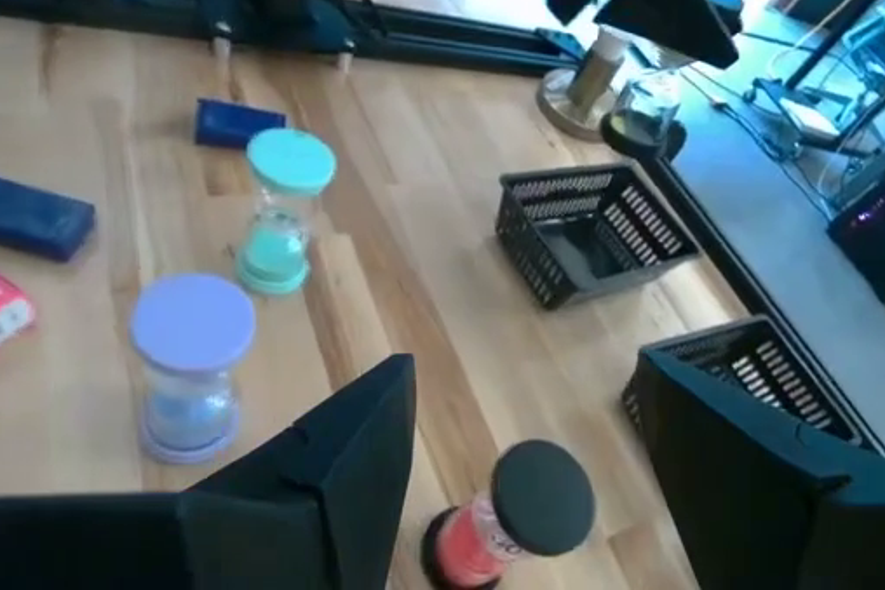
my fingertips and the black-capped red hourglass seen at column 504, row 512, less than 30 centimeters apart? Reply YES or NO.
YES.
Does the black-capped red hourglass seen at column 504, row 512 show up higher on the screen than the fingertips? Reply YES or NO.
NO.
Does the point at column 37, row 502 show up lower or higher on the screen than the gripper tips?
Lower.
